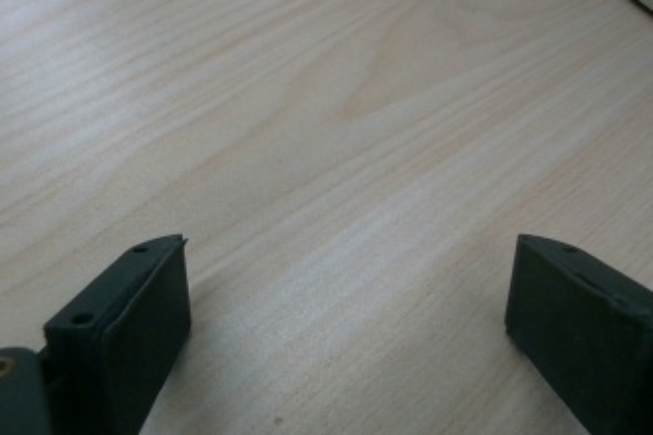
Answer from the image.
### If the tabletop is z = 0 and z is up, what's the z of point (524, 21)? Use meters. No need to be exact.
0.00 metres

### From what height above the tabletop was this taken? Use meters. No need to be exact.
0.11 metres

